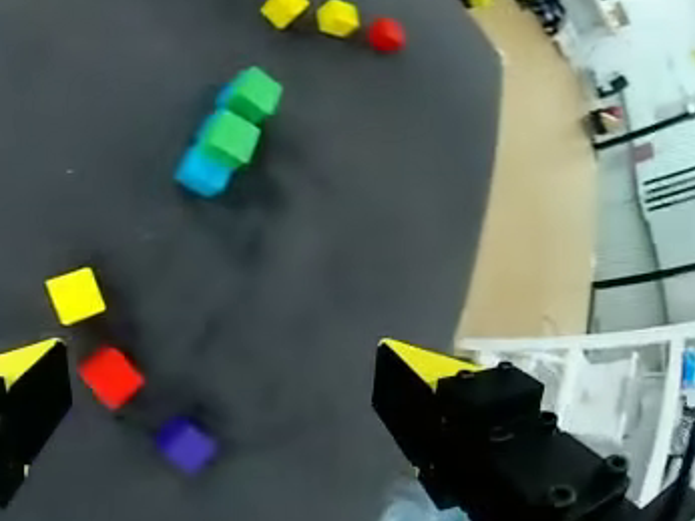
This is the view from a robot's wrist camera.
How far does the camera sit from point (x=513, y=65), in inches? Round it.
Somewhere near 108 in.
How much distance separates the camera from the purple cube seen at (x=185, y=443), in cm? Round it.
Roughly 27 cm.
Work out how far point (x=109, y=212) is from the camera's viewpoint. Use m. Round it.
I'd estimate 0.27 m.
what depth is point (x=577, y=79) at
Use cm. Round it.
It's about 401 cm away.
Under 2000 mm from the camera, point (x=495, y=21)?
no
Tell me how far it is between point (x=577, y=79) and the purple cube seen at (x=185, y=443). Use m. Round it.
About 5.11 m apart.
